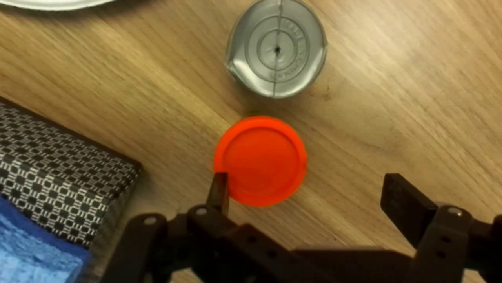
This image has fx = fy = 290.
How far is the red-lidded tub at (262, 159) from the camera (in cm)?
16.6
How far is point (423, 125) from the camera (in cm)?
21.0
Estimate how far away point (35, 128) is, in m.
0.176
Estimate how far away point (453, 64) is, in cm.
19.8
